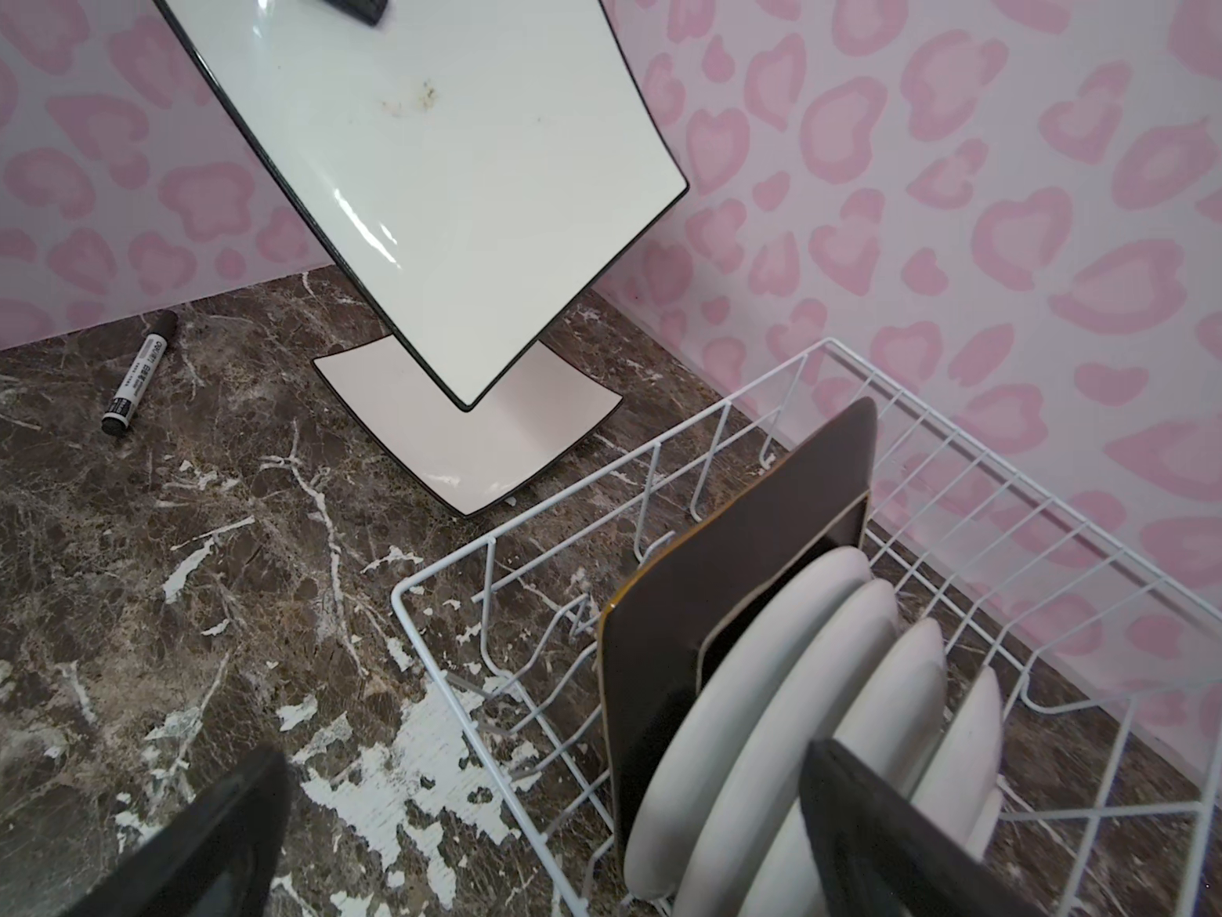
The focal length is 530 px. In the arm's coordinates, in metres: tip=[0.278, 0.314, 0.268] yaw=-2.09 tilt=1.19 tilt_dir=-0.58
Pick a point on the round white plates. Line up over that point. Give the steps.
Round white plates: pixel (812, 676)
Going straight down, the gripper lands at: (465, 900)
Gap right in the picture ~ 0.121 m
Gap up in the picture ~ 0.053 m
Picture right, in the arm's axes = (cos(yaw), sin(yaw)) = (cos(-2.09), sin(-2.09)) = (-0.496, -0.868)
Picture up, in the arm's axes = (-sin(yaw), cos(yaw)) = (0.868, -0.496)
Move = gap right * picture right + gap up * picture up = 0.121 * (-0.496, -0.868) + 0.053 * (0.868, -0.496) = (-0.014, -0.131) m
Goal = tip + move = (0.278, 0.314) + (-0.014, -0.131) = (0.264, 0.183) m
Length of the move = sqrt((-0.014)**2 + (-0.131)**2) = 0.132 m
Lined up to begin with (within 0.02 m)? 0.132 >= 0.02, so no
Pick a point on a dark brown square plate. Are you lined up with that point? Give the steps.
Dark brown square plate: pixel (732, 553)
Going straight down, the gripper lands at: (465, 900)
Gap right in the picture ~ 0.086 m
Gap up in the picture ~ 0.088 m
Picture right, in the arm's axes = (cos(yaw), sin(yaw)) = (cos(-2.09), sin(-2.09)) = (-0.496, -0.868)
Picture up, in the arm's axes = (-sin(yaw), cos(yaw)) = (0.868, -0.496)
Move = gap right * picture right + gap up * picture up = 0.086 * (-0.496, -0.868) + 0.088 * (0.868, -0.496) = (0.034, -0.118) m
Goal = tip + move = (0.278, 0.314) + (0.034, -0.118) = (0.312, 0.196) m
Length of the move = sqrt(0.034**2 + (-0.118)**2) = 0.123 m
Lined up (within 0.02 m)? 0.123 >= 0.02, so no
